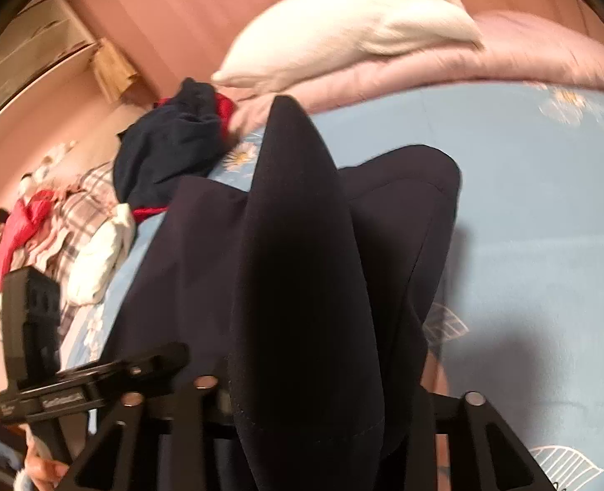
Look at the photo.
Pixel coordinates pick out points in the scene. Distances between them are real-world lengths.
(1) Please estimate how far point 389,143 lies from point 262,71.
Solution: Close to 41.5 cm.
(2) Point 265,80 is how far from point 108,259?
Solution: Best guess: 59.3 cm.
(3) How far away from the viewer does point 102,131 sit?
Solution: Looks like 104.3 cm.
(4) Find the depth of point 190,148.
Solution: Depth: 52.1 cm.
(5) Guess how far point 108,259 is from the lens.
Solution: Somewhere near 51.8 cm.
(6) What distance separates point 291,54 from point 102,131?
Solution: I get 125.4 cm.
